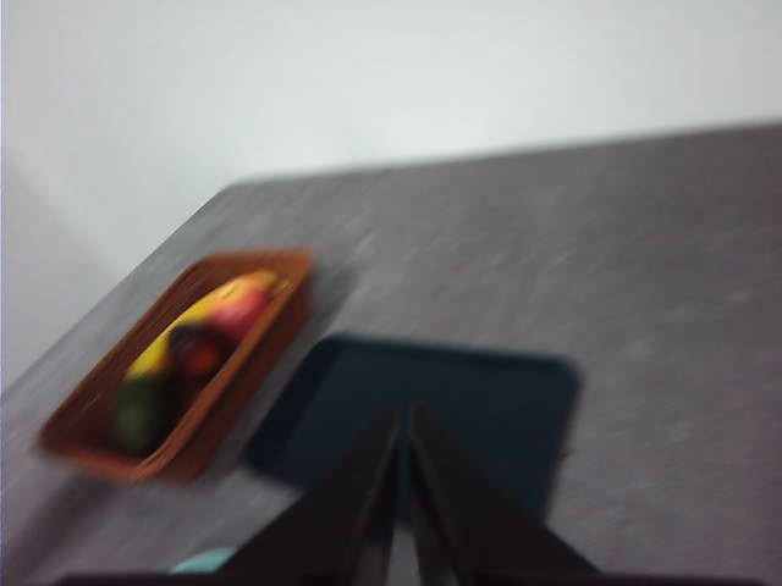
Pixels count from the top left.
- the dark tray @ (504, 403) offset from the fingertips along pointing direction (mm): 267
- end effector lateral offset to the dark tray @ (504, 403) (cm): right: 8.1
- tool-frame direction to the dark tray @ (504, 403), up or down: down
